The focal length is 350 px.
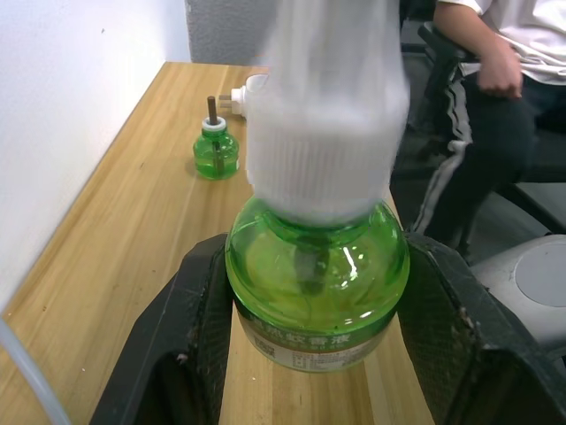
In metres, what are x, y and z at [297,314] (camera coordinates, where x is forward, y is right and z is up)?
(0.069, 0.003, -0.020)

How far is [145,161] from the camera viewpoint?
1.076ft

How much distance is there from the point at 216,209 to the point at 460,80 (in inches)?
33.32

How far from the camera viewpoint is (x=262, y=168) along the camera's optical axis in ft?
0.203

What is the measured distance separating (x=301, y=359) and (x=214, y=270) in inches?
1.08

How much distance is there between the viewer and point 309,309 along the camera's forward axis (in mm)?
69

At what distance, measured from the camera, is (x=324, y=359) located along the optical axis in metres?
0.075

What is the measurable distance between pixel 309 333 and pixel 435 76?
1001 millimetres

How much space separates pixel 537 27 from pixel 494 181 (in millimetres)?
396

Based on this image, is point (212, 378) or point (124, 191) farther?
point (124, 191)

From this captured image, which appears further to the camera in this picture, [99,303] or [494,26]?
[494,26]

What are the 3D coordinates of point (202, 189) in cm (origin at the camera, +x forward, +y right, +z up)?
(30.2, -6.8, 1.9)

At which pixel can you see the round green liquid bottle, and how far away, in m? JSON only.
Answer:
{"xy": [317, 283], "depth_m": 0.068}

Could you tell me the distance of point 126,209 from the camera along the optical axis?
0.925ft

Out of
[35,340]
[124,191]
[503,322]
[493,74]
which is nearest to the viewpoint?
[503,322]

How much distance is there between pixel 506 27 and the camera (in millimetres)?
864

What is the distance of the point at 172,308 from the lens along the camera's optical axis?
0.063m

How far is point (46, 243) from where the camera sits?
10.04 inches
